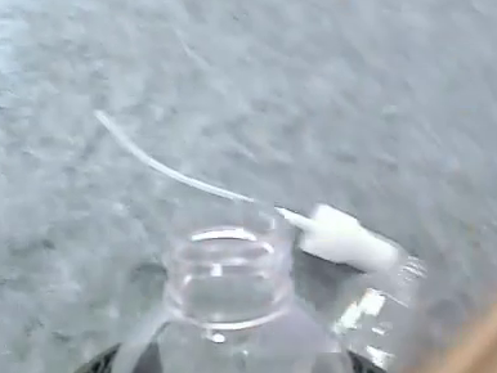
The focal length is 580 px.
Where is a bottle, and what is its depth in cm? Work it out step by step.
Pixel: (375, 308)
Edge pixels: (334, 305), (415, 318)
Apparent size = √((415 − 334)² + (318 − 305)²) = 82 px
True size ≈ 3.8 cm
Depth = focal length × true size ÷ apparent size = 580 × 3.8 ÷ 82 = 26.9 cm
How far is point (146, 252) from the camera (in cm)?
24.5
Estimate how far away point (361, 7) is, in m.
0.346
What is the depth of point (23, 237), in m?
0.236
